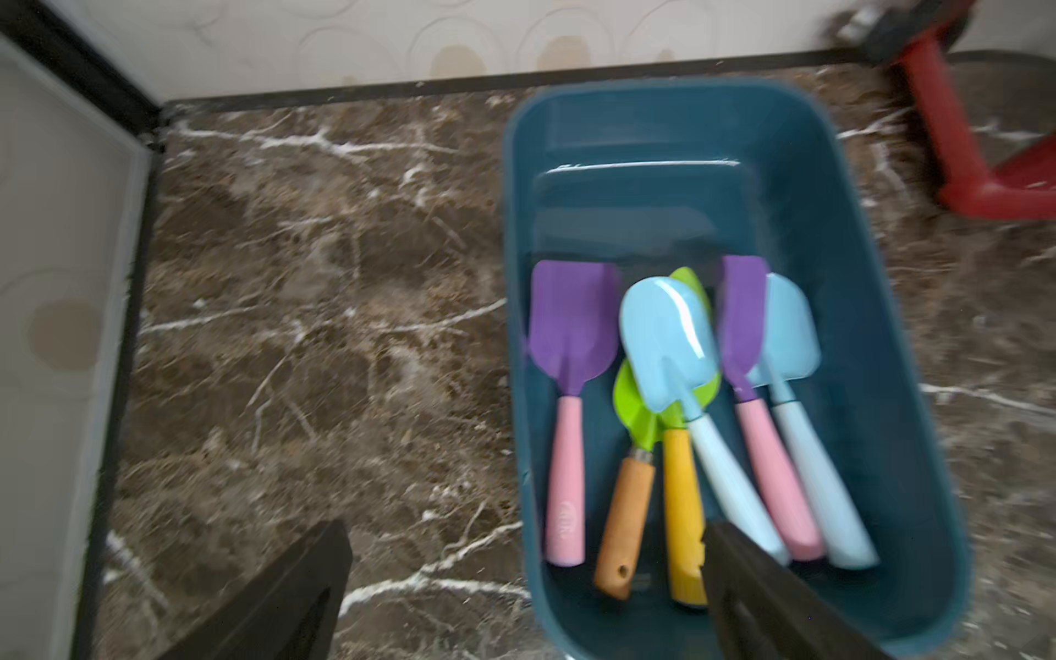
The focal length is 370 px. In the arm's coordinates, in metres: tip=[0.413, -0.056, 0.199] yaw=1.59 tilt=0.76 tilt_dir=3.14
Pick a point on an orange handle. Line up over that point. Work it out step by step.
Orange handle: at (625, 523)
Going straight down, the gripper lands at: (520, 490)
Offset right in the image ≈ 0.071 m
Offset up in the image ≈ -0.025 m
Image right, in the arm's axes = (cos(yaw), sin(yaw)) = (cos(1.59), sin(1.59)) = (-0.019, 1.000)
Image up, in the arm's axes = (-sin(yaw), cos(yaw)) = (-1.000, -0.019)
Move = offset right × image right + offset up × image up = 0.071 × (-0.019, 1.000) + (-0.025) × (-1.000, -0.019) = (0.024, 0.071) m
New position = tip + move = (0.413, -0.056) + (0.024, 0.071) = (0.437, 0.015) m
Length of the move = √(0.024² + 0.071²) = 0.075 m
Lined up already (within 0.02 m)? 0.075 ≥ 0.02, so no
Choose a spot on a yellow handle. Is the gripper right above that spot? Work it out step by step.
Yellow handle: at (683, 510)
Going straight down, the gripper lands at: (520, 490)
Offset right in the image ≈ 0.109 m
Offset up in the image ≈ -0.017 m
Image right, in the arm's axes = (cos(yaw), sin(yaw)) = (cos(1.59), sin(1.59)) = (-0.019, 1.000)
Image up, in the arm's axes = (-sin(yaw), cos(yaw)) = (-1.000, -0.019)
Move = offset right × image right + offset up × image up = 0.109 × (-0.019, 1.000) + (-0.017) × (-1.000, -0.019) = (0.015, 0.109) m
New position = tip + move = (0.413, -0.056) + (0.015, 0.109) = (0.428, 0.053) m
Length of the move = √(0.015² + 0.109²) = 0.110 m
Lined up (within 0.02 m)? 0.110 ≥ 0.02, so no
